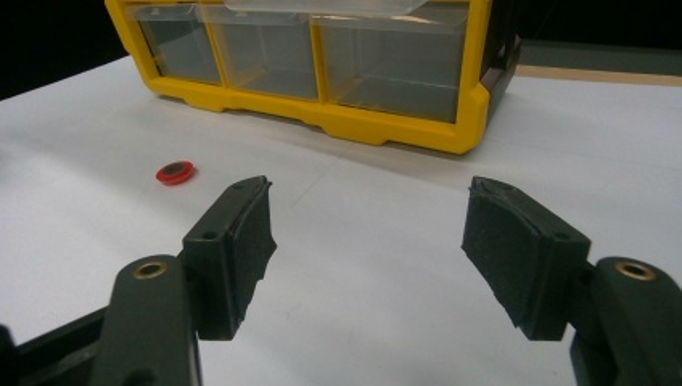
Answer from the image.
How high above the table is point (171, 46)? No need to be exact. approximately 0.06 m
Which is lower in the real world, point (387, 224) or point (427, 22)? point (387, 224)
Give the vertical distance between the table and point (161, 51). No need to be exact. approximately 0.05 m
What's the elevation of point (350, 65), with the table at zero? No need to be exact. approximately 0.06 m
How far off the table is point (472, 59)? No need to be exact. approximately 0.08 m
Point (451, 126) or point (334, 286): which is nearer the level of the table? point (334, 286)
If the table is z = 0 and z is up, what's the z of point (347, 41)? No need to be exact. approximately 0.08 m
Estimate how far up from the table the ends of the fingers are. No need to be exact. approximately 0.08 m
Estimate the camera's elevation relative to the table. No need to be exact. approximately 0.15 m
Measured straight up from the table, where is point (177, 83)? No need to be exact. approximately 0.02 m
